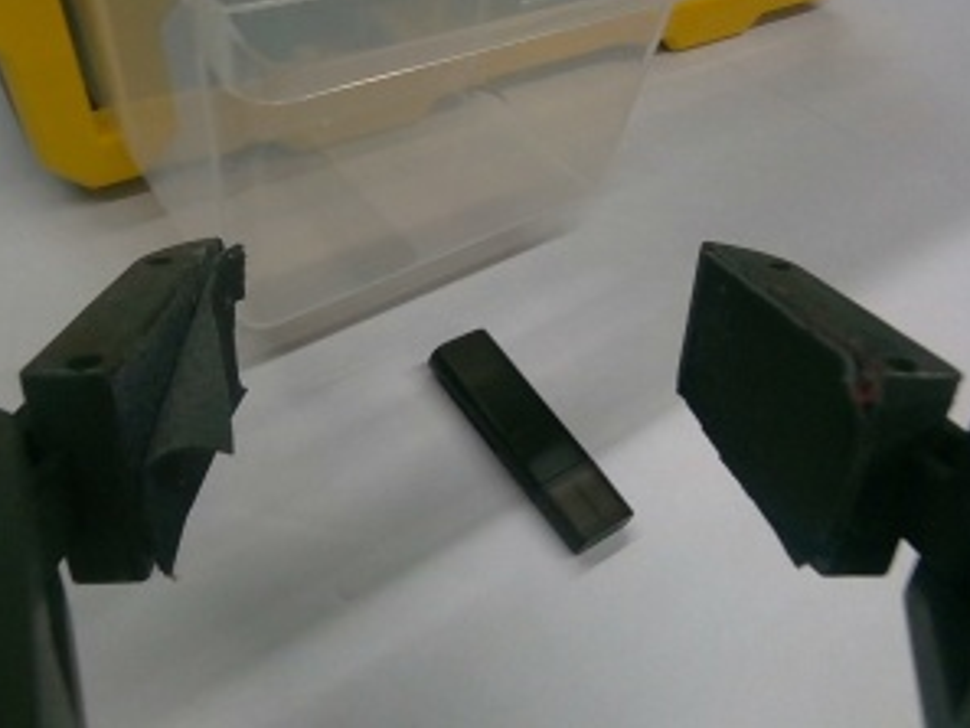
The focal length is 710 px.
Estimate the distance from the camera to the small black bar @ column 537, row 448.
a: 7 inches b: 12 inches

a

